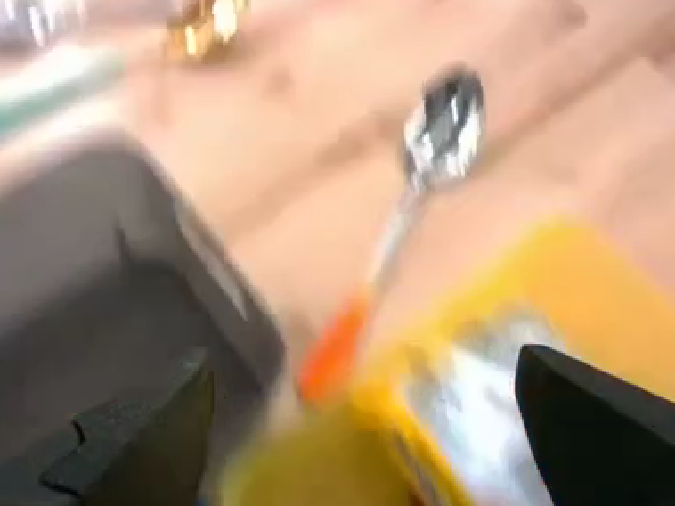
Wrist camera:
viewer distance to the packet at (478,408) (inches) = 8.6
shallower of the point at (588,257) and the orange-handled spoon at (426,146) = point at (588,257)
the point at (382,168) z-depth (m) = 0.338
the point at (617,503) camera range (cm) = 7.7
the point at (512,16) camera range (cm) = 39.5
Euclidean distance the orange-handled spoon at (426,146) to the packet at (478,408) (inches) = 6.5
